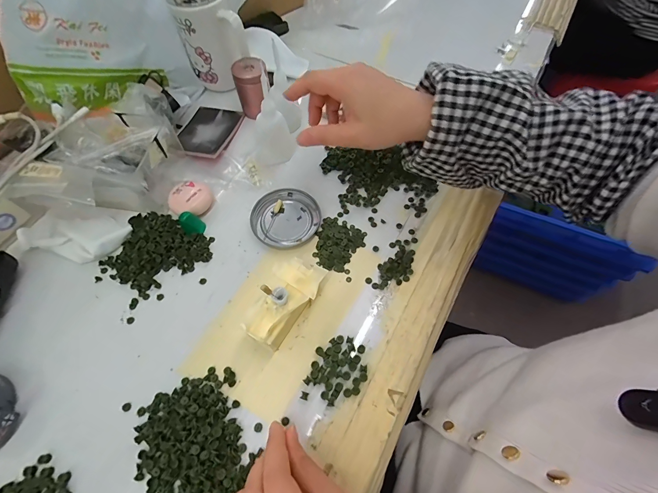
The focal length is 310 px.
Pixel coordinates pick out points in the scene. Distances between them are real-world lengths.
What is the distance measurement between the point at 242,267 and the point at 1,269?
0.806 ft

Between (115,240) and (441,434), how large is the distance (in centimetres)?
40.2

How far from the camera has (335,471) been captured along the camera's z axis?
0.835 feet

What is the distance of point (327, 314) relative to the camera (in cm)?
31.6

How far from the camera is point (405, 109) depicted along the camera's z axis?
274 millimetres

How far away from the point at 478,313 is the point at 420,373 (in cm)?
92.1

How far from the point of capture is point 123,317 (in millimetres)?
317

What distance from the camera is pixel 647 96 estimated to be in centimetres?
26.3

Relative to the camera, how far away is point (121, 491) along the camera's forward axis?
0.25 meters

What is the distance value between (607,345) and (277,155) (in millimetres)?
363

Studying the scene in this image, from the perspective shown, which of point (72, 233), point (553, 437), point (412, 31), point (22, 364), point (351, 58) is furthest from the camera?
point (412, 31)

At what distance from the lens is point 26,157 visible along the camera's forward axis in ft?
1.04

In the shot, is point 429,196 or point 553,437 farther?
point 429,196

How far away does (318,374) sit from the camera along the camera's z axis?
0.29m

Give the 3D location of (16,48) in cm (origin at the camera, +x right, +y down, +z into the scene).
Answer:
(-35.9, -22.7, 35.8)

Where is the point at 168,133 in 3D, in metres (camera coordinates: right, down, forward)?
(-0.185, -0.131, 0.359)

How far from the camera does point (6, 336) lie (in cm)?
30.6

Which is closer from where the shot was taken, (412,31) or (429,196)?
(429,196)

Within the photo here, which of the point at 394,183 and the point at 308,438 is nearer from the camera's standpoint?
the point at 308,438

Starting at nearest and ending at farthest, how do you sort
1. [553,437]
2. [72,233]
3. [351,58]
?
[553,437]
[72,233]
[351,58]

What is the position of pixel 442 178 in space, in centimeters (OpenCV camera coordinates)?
(11.3, -6.8, 31.1)

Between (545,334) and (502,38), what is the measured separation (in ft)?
2.95

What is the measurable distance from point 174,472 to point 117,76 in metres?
0.48
